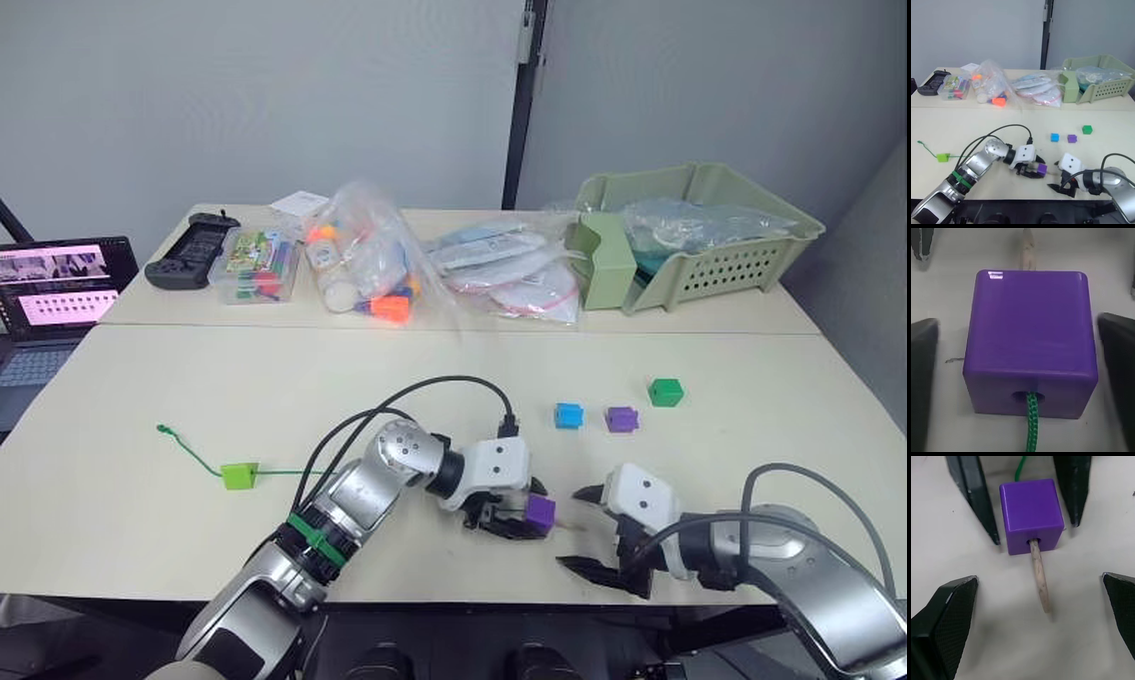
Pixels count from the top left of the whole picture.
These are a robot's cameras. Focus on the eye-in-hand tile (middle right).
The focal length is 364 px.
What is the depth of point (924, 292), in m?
0.127
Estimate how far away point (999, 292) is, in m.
0.090
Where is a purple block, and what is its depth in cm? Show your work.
Position in the image: (1032, 341)
Opposite edges: (966, 343), (1094, 345)
Span in the image = √((1094 − 966)² + (345 − 343)²) = 128 px
Actual span ≈ 2.9 cm
Depth = focal length × actual span / span in the image = 364 × 2.9 / 128 = 8.2 cm
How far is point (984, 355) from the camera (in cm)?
7.9
